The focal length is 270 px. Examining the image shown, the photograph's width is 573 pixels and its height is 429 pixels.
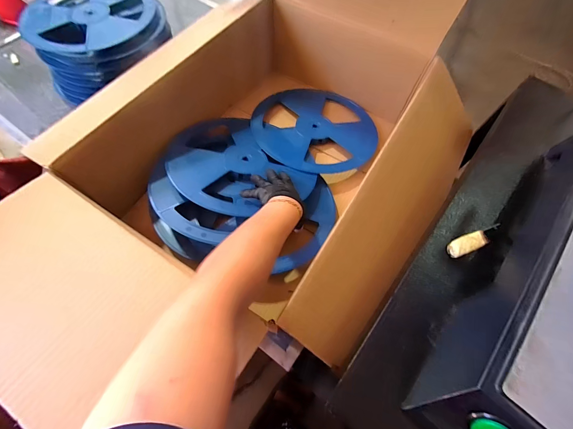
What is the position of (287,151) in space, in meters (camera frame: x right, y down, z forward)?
(0.002, -0.149, 0.644)

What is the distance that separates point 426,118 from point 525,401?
1.675 ft

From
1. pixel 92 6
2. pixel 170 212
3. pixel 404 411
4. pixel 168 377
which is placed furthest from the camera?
pixel 92 6

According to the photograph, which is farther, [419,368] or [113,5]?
[113,5]

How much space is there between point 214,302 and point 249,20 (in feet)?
2.22

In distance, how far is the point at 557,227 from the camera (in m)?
0.30

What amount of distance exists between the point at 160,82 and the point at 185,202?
246 mm

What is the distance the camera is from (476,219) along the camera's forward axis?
40.6 cm

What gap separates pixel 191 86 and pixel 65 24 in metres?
0.39

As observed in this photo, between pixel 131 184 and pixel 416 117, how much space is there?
61.6 centimetres

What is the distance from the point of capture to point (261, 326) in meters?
0.34

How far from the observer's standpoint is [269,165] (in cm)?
60.6

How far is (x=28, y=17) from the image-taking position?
2.190 ft

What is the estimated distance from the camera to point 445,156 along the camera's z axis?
1.908 feet

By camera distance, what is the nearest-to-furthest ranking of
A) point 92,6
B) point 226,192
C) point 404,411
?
1. point 404,411
2. point 226,192
3. point 92,6

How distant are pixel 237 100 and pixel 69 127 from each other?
0.40m

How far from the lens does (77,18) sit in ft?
2.25

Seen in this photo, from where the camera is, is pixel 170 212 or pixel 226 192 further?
pixel 226 192

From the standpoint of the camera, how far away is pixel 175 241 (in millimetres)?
567

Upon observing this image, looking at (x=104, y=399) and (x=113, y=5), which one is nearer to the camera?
(x=104, y=399)

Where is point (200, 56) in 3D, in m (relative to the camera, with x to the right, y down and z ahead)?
(-0.186, -0.344, 0.588)

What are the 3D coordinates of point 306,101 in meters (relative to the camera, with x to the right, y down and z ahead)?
(0.056, -0.319, 0.764)

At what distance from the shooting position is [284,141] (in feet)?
2.19
